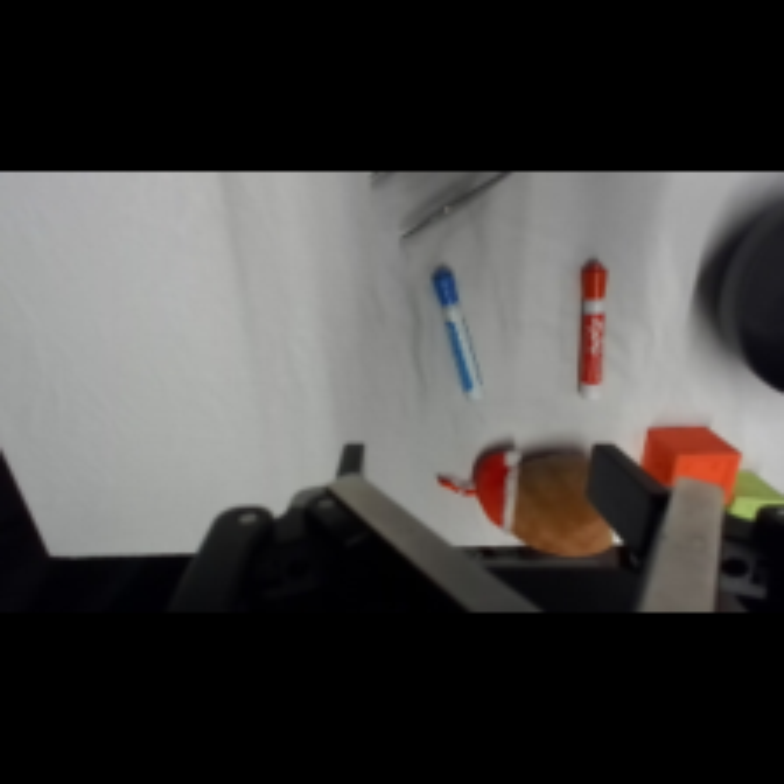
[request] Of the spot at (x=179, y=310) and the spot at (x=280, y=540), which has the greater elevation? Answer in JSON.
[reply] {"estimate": "spot at (x=280, y=540)"}
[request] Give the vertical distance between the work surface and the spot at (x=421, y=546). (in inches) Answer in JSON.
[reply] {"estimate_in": 12.7}
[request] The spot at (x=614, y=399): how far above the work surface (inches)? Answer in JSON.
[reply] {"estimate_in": 0.0}
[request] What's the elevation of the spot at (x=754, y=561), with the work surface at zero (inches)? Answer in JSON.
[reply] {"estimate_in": 12.2}
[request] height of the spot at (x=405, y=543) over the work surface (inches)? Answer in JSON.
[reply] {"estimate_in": 12.6}
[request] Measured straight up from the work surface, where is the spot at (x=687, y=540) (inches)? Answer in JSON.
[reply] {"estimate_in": 12.5}
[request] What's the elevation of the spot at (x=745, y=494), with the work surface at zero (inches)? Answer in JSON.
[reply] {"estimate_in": 1.6}
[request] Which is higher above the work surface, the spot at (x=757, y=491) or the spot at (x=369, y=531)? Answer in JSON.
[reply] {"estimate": "spot at (x=369, y=531)"}
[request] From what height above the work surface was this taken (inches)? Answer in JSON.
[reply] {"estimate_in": 15.3}
